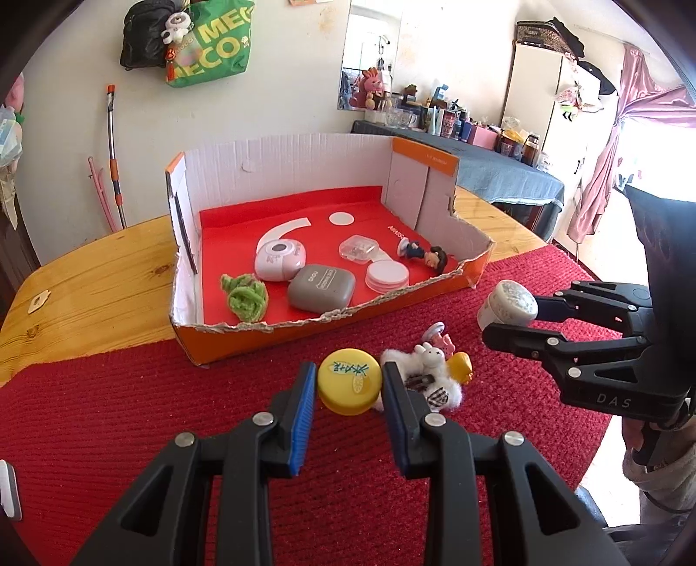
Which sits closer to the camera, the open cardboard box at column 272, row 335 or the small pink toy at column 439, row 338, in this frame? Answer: The open cardboard box
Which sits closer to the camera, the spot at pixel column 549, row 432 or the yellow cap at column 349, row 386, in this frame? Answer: The yellow cap at column 349, row 386
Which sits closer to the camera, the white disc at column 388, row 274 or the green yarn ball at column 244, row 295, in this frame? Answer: The green yarn ball
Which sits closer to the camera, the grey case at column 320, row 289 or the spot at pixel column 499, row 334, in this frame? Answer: The spot at pixel column 499, row 334
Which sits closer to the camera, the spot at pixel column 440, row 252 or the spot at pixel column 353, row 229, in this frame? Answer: The spot at pixel column 440, row 252
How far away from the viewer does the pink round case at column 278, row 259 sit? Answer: Roughly 224 mm
